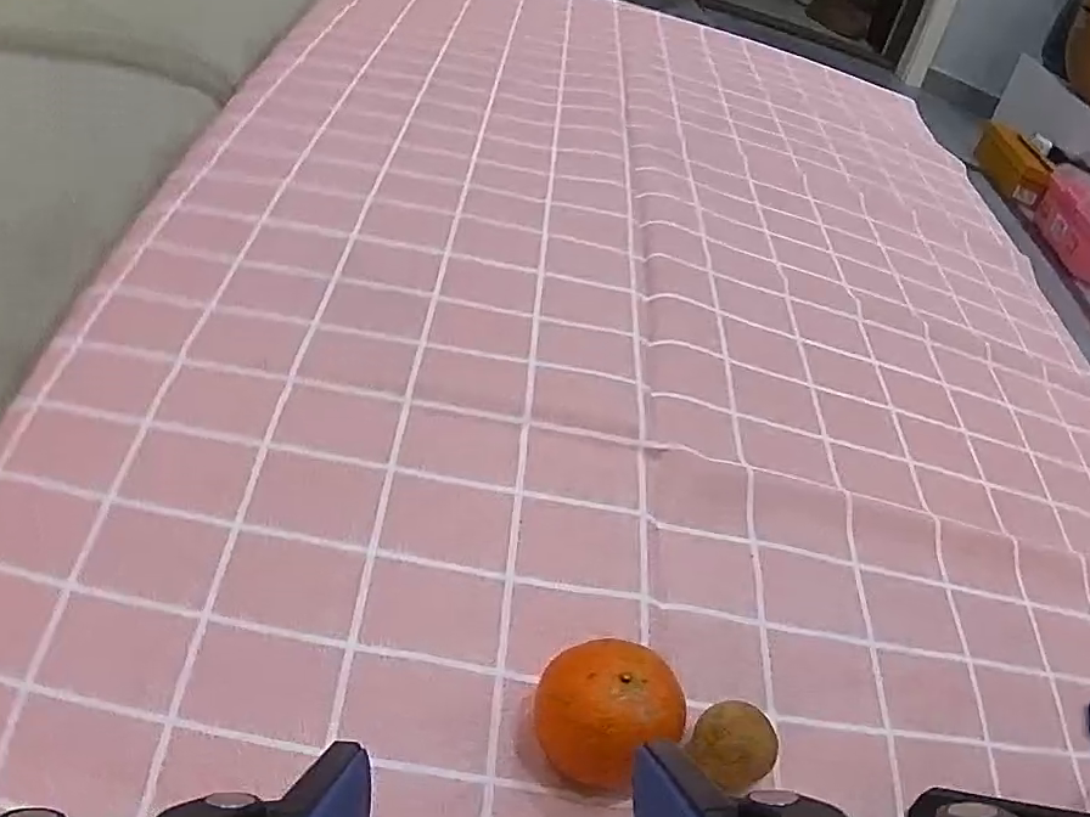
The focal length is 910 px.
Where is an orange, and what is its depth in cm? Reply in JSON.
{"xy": [606, 697], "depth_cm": 24.2}
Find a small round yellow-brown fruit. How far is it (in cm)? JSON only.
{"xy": [735, 745], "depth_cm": 25.8}
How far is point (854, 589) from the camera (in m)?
0.34
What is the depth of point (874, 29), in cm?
267.6
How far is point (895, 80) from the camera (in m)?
2.42
